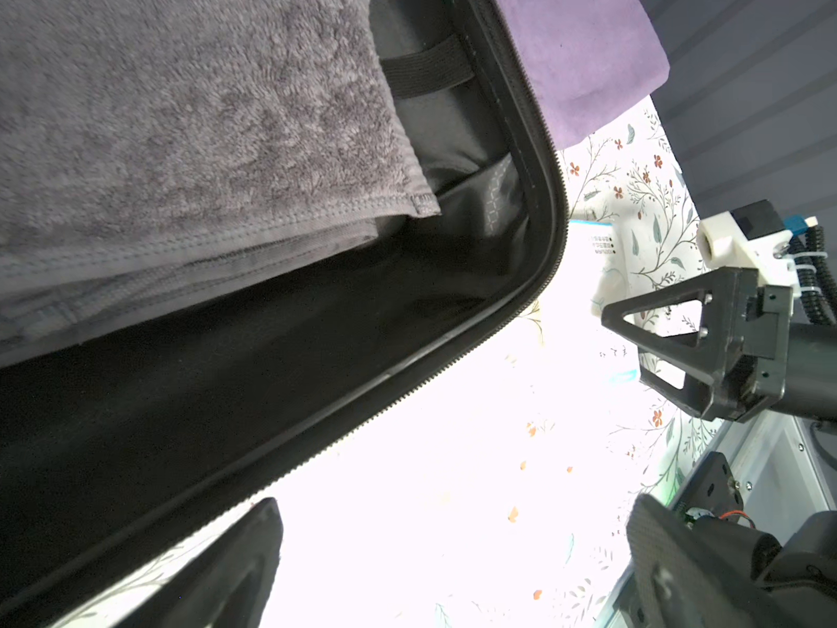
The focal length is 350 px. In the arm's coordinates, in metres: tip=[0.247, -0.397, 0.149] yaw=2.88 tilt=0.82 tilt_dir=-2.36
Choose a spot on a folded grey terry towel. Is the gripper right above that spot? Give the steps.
Folded grey terry towel: at (169, 136)
Spot straight below the gripper: (344, 452)
Gap right in the image ≈ -0.086 m
Gap up in the image ≈ 0.122 m
Image right, in the arm's axes = (cos(yaw), sin(yaw)) = (cos(2.88), sin(2.88)) = (-0.966, 0.259)
Image up, in the arm's axes = (-sin(yaw), cos(yaw)) = (-0.259, -0.966)
Move = gap right × image right + gap up × image up = -0.086 × (-0.966, 0.259) + 0.122 × (-0.259, -0.966) = (0.051, -0.140) m
Goal = tip + move = (0.247, -0.397) + (0.051, -0.140) = (0.298, -0.537) m
Length of the move = √(0.051² + (-0.140)²) = 0.149 m
Lined up (within 0.02 m)? 0.149 ≥ 0.02, so no
